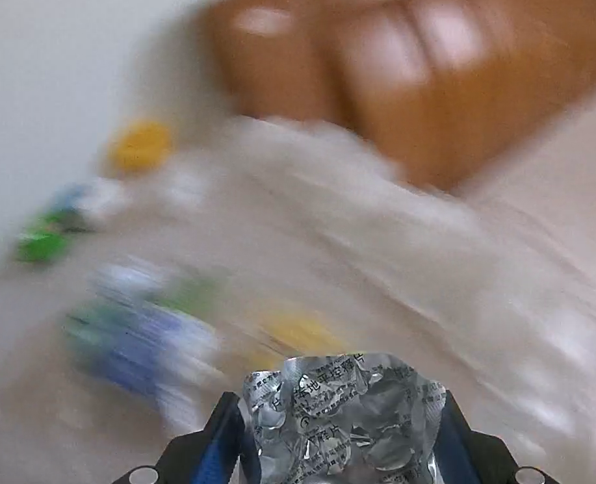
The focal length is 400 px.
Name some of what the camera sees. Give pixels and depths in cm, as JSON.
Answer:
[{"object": "crumpled silver blister pack", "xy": [343, 458], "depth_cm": 9.5}]

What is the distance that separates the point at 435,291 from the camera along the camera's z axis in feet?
0.885

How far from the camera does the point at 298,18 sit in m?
0.508

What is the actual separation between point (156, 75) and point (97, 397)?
459 millimetres

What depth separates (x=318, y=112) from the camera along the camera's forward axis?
0.584 m

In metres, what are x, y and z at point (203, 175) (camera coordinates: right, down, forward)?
(-0.118, -0.084, 0.488)

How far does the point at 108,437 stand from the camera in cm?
26.2

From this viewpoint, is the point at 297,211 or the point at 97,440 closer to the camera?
the point at 97,440

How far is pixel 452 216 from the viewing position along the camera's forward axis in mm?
301

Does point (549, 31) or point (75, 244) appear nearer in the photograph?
point (75, 244)

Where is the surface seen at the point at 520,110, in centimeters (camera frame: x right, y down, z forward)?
(49.7, -32.2, 78.9)

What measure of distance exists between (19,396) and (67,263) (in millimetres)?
184

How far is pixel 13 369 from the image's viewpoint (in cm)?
34.5

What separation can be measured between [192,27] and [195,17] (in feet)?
0.054

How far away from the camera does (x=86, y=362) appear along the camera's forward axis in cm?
26.0

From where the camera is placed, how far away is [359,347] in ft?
0.863

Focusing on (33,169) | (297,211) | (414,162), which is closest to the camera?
(297,211)

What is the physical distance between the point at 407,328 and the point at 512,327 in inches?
2.84
